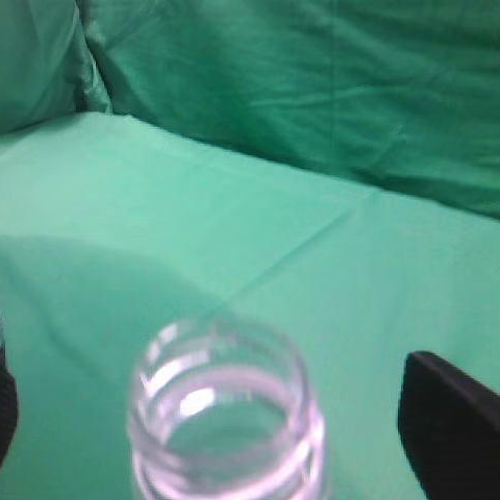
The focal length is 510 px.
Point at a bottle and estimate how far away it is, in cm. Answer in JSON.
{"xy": [225, 422], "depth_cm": 31.4}
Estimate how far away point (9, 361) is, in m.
0.40
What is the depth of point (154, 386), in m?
0.35
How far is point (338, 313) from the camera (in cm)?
39.5
